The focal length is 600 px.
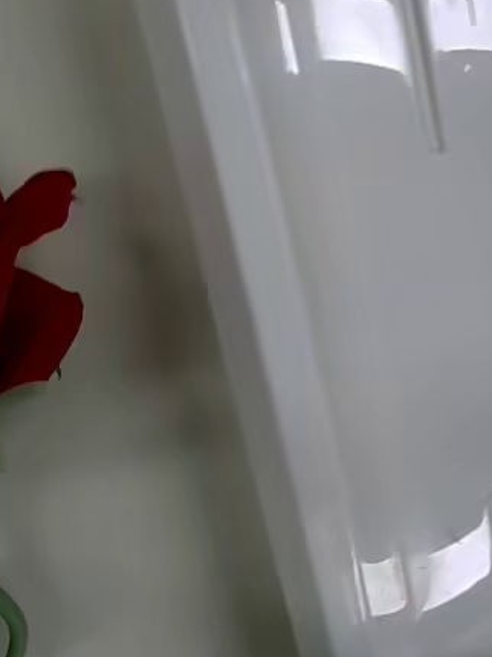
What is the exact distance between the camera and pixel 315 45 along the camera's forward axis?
0.571 ft

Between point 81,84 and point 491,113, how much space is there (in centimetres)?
12.0

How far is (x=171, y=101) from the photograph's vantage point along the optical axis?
167 millimetres

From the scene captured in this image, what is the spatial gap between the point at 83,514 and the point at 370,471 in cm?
8.7

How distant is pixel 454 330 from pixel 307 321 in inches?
1.92

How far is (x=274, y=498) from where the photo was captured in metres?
0.177

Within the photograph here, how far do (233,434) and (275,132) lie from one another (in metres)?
0.086

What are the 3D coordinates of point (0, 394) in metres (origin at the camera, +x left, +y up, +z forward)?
(0.065, -0.018, 0.160)

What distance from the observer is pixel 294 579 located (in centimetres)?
18.0

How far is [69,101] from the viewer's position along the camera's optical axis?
0.162m

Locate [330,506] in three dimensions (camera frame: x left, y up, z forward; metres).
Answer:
(-0.026, -0.055, 0.181)

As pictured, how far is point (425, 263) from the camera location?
184 mm

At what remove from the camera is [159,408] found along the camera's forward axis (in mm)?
169

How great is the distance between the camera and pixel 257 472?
0.578 feet

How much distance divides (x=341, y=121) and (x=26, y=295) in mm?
99

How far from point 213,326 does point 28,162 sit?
2.50 inches

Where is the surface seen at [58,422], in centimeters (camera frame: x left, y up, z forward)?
(5.1, -2.6, 16.4)

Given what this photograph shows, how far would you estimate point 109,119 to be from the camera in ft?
0.538
